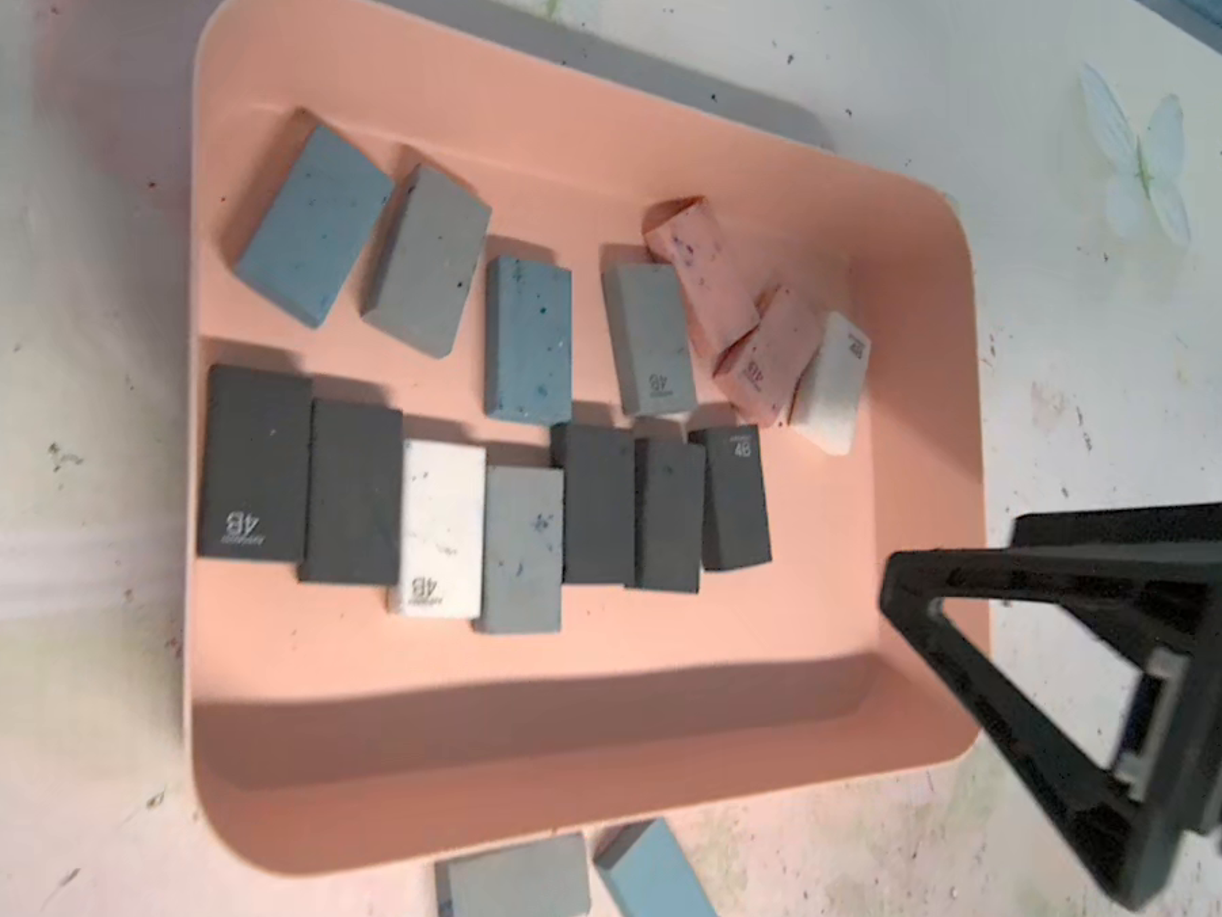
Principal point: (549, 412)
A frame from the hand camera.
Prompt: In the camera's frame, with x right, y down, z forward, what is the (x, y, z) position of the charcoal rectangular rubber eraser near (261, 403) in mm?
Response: [-65, -18, 224]

